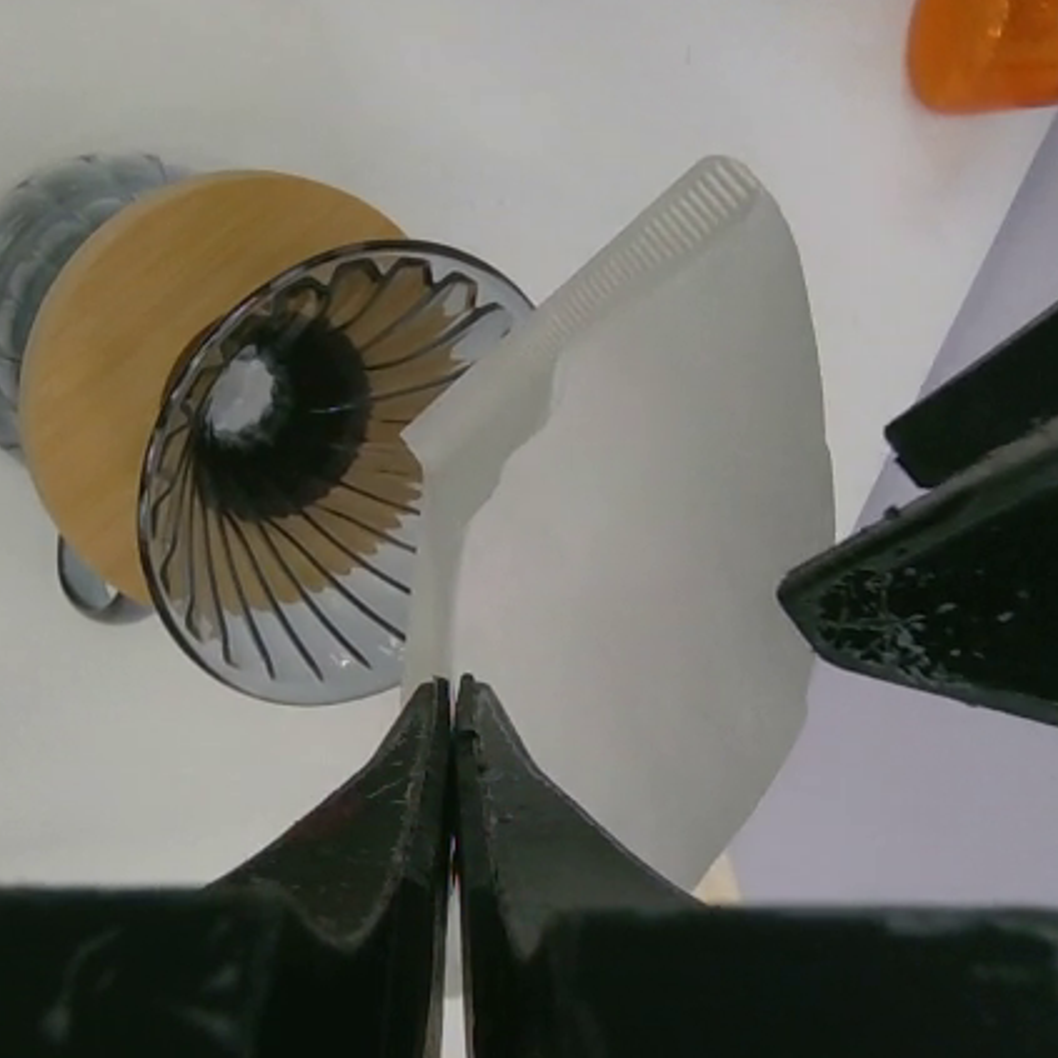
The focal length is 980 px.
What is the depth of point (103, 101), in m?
0.30
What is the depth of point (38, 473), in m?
0.23
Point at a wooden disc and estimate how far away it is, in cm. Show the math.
Pixel: (193, 246)
Edge pixels: (51, 513), (285, 176)
Size in the image = sqrt((285 - 51)^2 + (513 - 176)^2) = 410 px
True size ≈ 9.9 cm
Distance from the camera = focal length * true size / size in the image = 980 * 9.9 / 410 = 23.7 cm
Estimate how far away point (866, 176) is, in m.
0.53
